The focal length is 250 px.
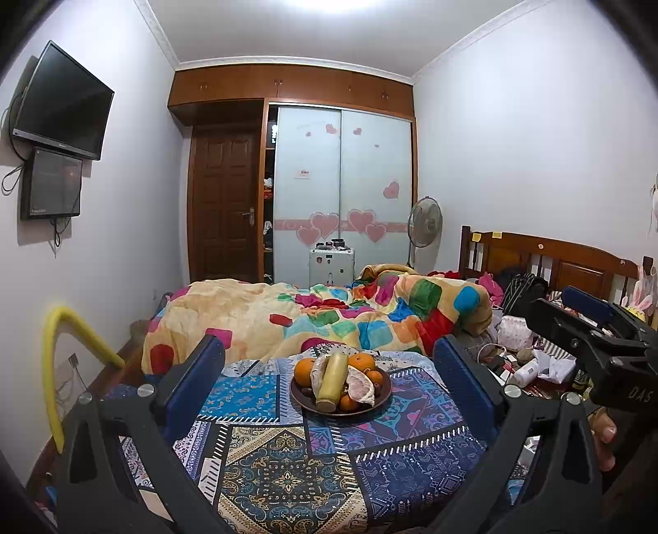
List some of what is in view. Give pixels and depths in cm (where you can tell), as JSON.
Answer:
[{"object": "peeled pomelo wedge", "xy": [361, 385], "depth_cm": 39.9}, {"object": "colourful patchwork blanket", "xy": [312, 316]}, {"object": "yellow foam-covered rail", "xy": [48, 369]}, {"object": "patterned blue cloth", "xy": [283, 464], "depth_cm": 26.4}]

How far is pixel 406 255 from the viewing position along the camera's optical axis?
250.6 cm

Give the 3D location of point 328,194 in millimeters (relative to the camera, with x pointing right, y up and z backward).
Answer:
(-11, 656, -2283)

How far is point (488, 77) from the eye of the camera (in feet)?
3.886

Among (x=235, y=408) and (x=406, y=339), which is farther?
(x=406, y=339)

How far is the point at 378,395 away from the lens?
411 mm

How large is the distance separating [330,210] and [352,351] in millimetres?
1804

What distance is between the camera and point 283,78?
194.0 cm

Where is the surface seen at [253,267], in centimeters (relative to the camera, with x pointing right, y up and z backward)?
(-86.9, -2.7, -277.2)

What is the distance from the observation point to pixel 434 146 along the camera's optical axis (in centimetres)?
203.8

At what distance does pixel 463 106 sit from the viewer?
1543 millimetres

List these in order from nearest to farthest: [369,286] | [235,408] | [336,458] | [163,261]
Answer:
[336,458], [235,408], [369,286], [163,261]

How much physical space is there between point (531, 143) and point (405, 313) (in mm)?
1301

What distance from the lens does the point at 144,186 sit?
162.0 cm

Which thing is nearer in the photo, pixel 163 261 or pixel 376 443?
pixel 376 443

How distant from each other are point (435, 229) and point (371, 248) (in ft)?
2.189

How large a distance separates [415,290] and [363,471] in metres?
0.796

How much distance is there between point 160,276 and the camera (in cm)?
200.8
